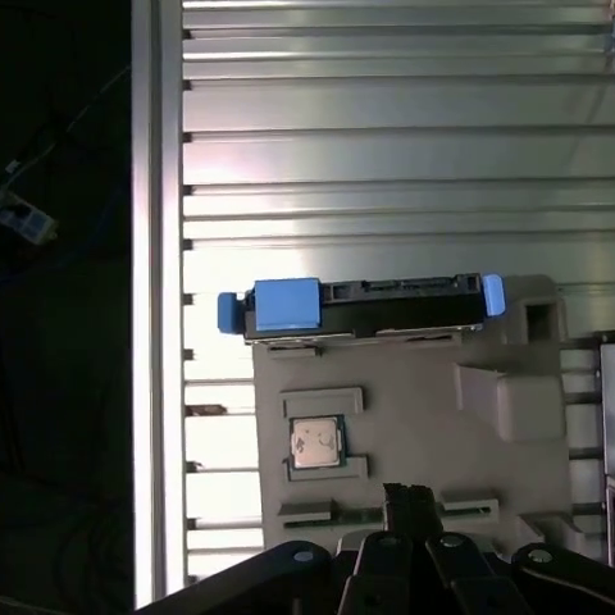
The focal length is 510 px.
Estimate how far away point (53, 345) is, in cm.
111.6
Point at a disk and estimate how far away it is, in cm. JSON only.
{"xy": [360, 309], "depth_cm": 21.0}
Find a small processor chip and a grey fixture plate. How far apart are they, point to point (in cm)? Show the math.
Small processor chip: at (315, 443), depth ≈ 34.2 cm
Grey fixture plate: at (400, 423), depth ≈ 35.3 cm
Difference across the image ≈ 5.9 cm
Depth difference = 35.3 - 34.2 = 1.1 cm
Total distance = √(difference across the image² + depth difference²) = √(5.9² + 1.1²) = 6.0 cm
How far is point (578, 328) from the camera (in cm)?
36.8
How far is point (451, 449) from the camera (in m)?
0.354
